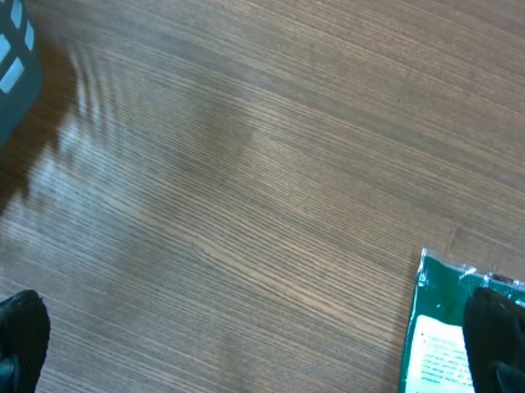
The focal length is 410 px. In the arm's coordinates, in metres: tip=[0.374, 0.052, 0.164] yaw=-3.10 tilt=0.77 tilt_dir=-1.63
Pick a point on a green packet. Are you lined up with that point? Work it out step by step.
Green packet: at (436, 372)
Spot straight below the gripper: (228, 302)
Gap right in the image: about 0.133 m
Gap up in the image: about -0.042 m
Image right, in the arm's axes = (cos(yaw), sin(yaw)) = (cos(-3.10), sin(-3.10)) = (-0.999, -0.042)
Image up, in the arm's axes = (-sin(yaw), cos(yaw)) = (0.042, -0.999)
Move = gap right * image right + gap up * image up = 0.133 * (-0.999, -0.042) + (-0.042) * (0.042, -0.999) = (-0.135, 0.036) m
Goal = tip + move = (0.374, 0.052) + (-0.135, 0.036) = (0.239, 0.088) m
Length of the move = sqrt((-0.135)^2 + 0.036^2) = 0.140 m
Lined up (within 0.02 m)? 0.140 >= 0.02, so no
